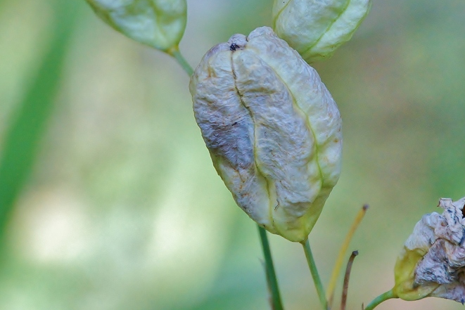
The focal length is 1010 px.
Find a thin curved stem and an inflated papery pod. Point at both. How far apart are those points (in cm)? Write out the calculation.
Thin curved stem: at (344, 252), depth ≈ 15.6 cm
Inflated papery pod: at (269, 130), depth ≈ 14.1 cm
Offset across the image ≈ 2.2 cm
Depth offset = 15.6 - 14.1 = 1.5 cm
Distance = √(offset across the image² + depth offset²) = √(2.2² + 1.5²) = 2.7 cm
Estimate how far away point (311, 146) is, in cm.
14.2
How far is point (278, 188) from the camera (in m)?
0.145
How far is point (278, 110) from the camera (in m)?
0.140
